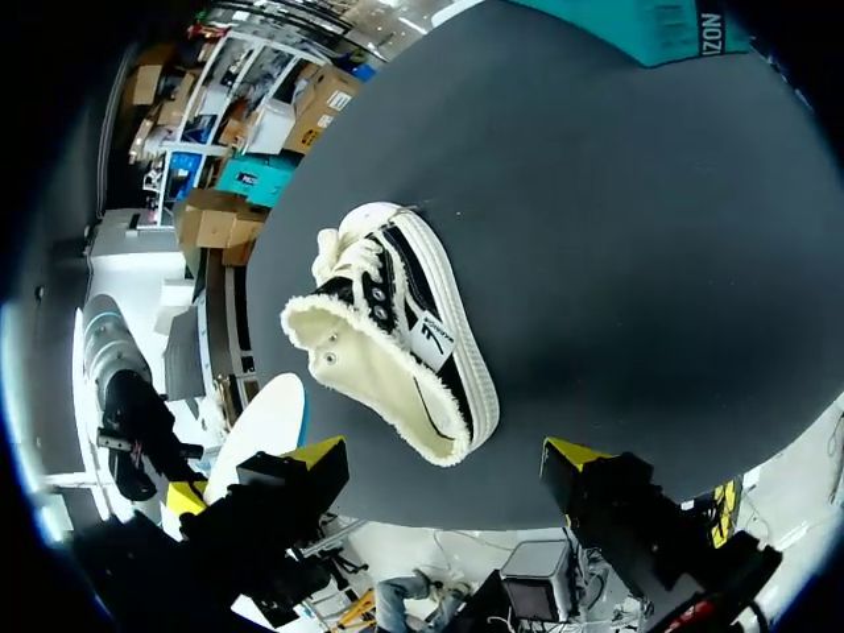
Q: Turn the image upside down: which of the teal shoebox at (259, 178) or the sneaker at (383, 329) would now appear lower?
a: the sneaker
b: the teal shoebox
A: b
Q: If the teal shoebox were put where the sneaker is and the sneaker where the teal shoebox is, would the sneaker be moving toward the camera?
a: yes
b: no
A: b
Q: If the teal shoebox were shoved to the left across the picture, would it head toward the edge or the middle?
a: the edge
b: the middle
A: a
